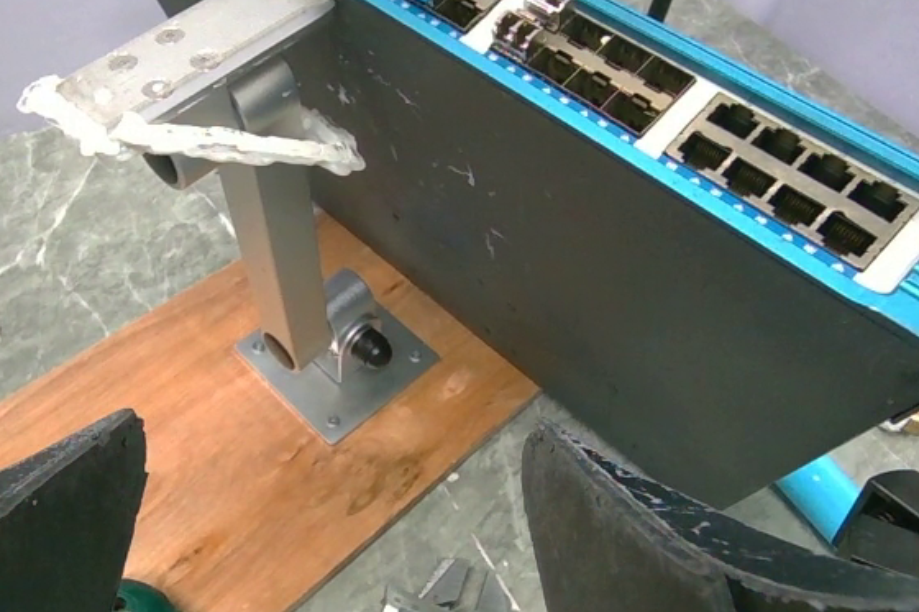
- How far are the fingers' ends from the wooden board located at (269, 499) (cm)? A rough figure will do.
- 28 centimetres
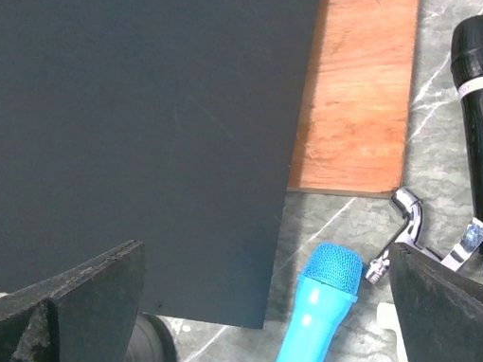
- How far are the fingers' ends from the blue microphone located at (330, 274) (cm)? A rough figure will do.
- 17 centimetres
